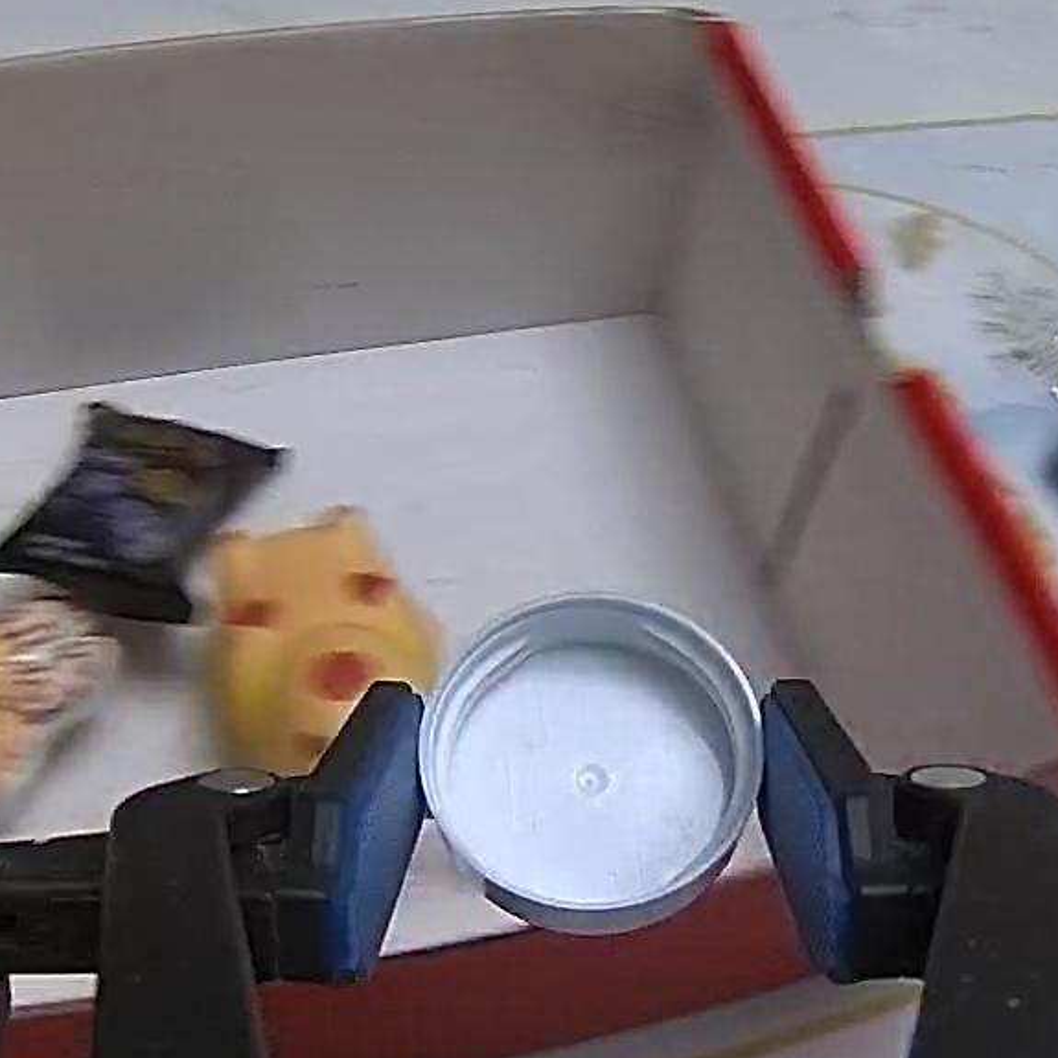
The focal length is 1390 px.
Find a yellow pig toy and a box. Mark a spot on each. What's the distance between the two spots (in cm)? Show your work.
Yellow pig toy: at (311, 654), depth: about 26.9 cm
Box: at (974, 488), depth: about 25.5 cm
Offset in the image plane: about 13.3 cm
Depth offset = 26.9 - 25.5 = 1.4 cm
Distance = sqrt(offset in the image plane^2 + depth offset^2) = sqrt(13.3^2 + 1.4^2) = 13.4 cm
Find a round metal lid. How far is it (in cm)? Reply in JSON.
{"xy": [591, 792], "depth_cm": 14.9}
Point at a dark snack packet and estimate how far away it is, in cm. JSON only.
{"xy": [137, 516], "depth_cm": 30.6}
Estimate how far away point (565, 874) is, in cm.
14.2
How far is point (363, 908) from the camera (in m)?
0.105
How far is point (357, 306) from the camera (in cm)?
37.9
